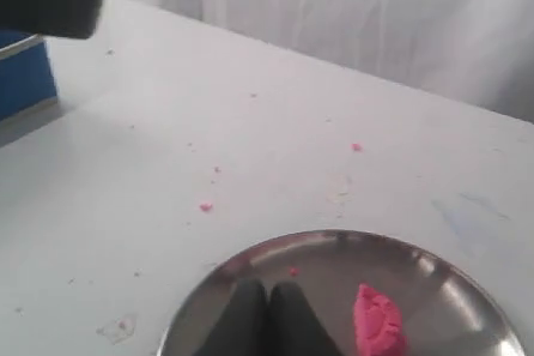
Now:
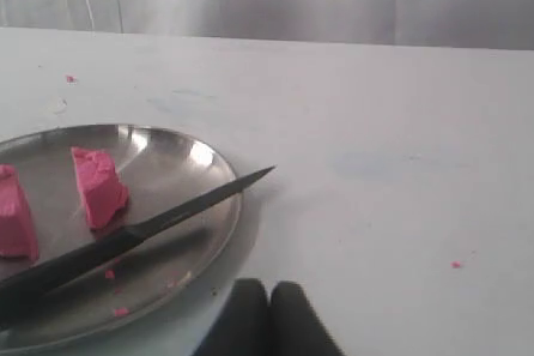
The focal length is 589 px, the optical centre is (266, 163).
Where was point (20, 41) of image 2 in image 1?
[310, 65]
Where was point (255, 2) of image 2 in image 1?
out of view
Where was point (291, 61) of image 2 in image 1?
out of view
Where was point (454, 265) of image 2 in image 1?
out of view
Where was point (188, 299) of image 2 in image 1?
out of view
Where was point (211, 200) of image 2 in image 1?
out of view
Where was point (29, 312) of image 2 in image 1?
out of view
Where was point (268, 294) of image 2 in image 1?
on the gripper
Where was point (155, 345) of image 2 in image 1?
out of view
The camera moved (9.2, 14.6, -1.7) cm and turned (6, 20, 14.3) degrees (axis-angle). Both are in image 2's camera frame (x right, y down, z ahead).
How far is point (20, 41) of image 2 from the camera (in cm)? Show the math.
Match in image 1: (310, 65)
Lens distortion: small
With the camera's turn undone = (310, 65) rotated by (-6, -20, -14.3) degrees = (84, 143)
Disparity in y = 143 - 41 = 102 px
Pixels from centre = 143 - 163 = -20 px
Depth = (focal length × move down - pixels from centre × move ahead) / disparity = (589 × 14.6 - (-20) × (-1.7)) / 102 = (8599.4 - 34) / 102 = 8565.4 / 102 = 84.0 cm
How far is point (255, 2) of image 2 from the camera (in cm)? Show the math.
Match in image 1: out of view, so can't triangulate
Depth by eye ≈ 79.1 cm
